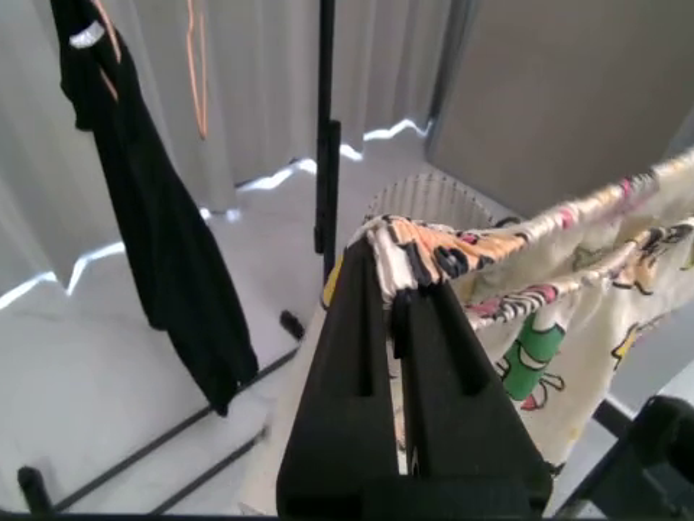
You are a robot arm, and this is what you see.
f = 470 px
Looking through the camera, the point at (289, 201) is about 172 cm away.
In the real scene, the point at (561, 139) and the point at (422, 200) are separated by 68 cm, point to point.
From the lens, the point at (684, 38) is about 124 cm away.
